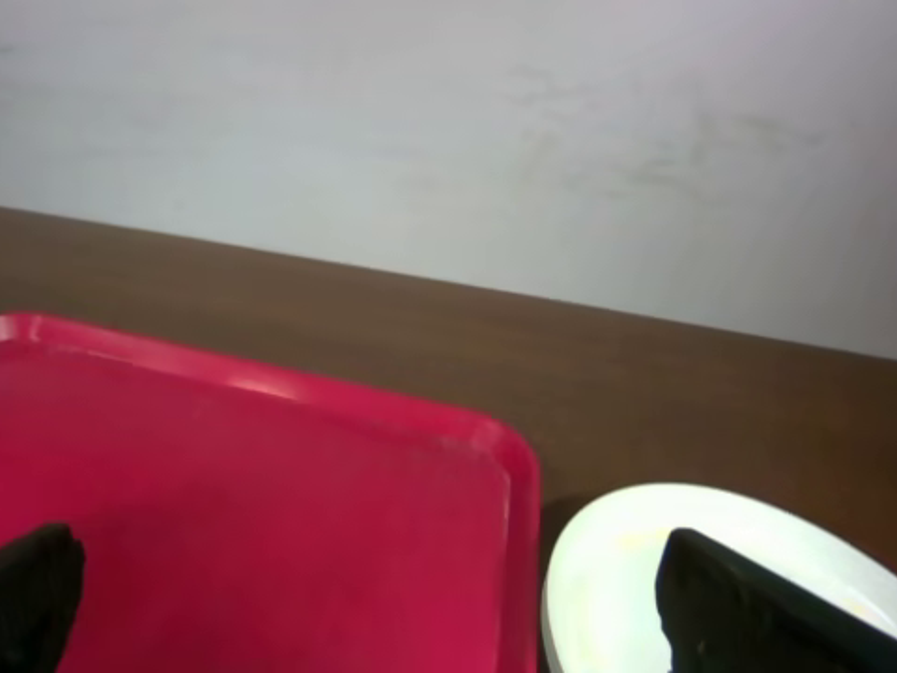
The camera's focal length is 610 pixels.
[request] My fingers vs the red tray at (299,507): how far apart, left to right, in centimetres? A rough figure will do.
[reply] From here, 4 centimetres to the left.
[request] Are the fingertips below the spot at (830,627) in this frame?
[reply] No.
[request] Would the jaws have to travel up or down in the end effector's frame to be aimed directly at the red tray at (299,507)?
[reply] It's down in the gripper's frame.
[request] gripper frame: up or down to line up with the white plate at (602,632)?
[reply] You'd move down.
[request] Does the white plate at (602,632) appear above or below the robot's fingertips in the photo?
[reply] The white plate at (602,632) appears below the robot's fingertips in the photo.
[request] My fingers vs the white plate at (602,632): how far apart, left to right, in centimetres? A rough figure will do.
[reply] From here, 10 centimetres to the right.
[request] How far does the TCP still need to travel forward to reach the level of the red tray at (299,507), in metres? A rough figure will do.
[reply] Approx. 0.19 metres.
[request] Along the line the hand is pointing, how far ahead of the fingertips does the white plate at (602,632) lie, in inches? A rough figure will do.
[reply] 5 inches.
